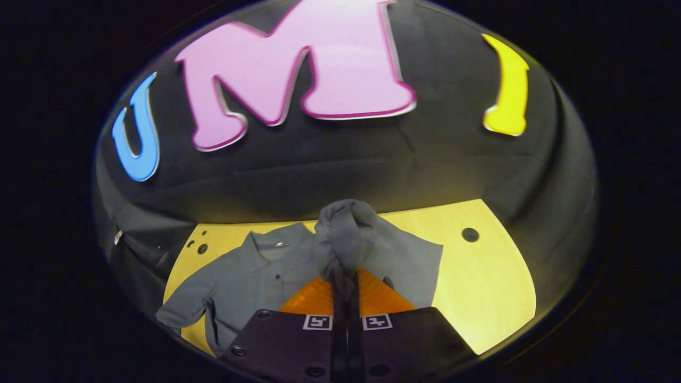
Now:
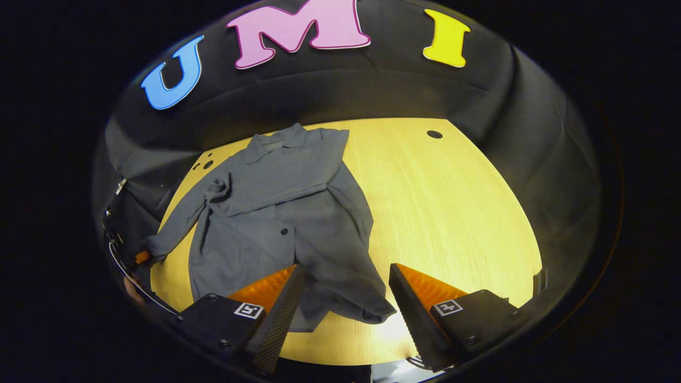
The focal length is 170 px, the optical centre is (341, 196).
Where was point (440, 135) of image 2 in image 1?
[477, 235]
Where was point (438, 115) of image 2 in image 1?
[472, 196]
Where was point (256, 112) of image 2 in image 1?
[246, 205]
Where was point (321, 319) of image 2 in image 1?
out of view
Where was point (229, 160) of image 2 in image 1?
[222, 261]
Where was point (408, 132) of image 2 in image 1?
[442, 237]
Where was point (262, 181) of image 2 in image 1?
hidden
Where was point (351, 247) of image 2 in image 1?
out of view
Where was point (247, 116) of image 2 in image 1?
[236, 207]
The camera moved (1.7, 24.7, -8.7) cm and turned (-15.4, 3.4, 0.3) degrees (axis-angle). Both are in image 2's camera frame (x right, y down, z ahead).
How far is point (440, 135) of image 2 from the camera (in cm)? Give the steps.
In image 1: (477, 235)
Lens distortion: too large to triangulate
Depth by eye ≈ 46.8 cm
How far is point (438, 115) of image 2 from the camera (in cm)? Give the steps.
In image 1: (472, 196)
Lens distortion: too large to triangulate
Depth by eye ≈ 52.8 cm
